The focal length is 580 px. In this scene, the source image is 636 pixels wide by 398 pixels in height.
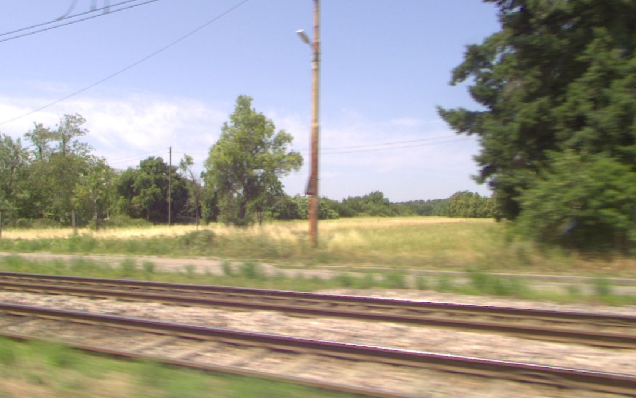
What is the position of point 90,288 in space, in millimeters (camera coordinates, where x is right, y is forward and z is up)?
(-4410, 10687, -1674)

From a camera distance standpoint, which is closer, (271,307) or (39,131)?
(271,307)

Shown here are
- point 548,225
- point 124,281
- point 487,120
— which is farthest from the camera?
point 487,120

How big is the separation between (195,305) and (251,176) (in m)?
33.6

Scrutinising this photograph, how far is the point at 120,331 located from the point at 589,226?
13.5 m

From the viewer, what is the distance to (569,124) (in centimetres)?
2205

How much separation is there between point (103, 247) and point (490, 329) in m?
20.4

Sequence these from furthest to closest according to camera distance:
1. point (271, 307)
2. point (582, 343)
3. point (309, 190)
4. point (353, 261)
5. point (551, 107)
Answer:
point (551, 107)
point (309, 190)
point (353, 261)
point (271, 307)
point (582, 343)

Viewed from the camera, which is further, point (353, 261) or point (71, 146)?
point (71, 146)

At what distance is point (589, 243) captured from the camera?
17038mm

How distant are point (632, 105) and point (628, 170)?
3.78 metres

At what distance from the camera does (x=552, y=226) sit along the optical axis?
1723 centimetres

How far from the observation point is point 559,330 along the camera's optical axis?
23.8 feet

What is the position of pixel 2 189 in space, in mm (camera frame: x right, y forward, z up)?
(-36949, 63825, 1124)

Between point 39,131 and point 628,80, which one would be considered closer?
point 628,80

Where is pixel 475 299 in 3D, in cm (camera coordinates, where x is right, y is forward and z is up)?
(269, 1034, -169)

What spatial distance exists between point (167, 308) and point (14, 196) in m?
66.4

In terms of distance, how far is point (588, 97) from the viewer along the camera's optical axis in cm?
2154

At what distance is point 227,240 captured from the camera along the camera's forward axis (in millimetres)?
22196

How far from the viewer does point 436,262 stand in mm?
18054

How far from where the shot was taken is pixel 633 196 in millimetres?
16310

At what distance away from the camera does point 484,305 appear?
9.09 meters

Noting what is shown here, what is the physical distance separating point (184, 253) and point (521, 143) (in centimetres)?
1310
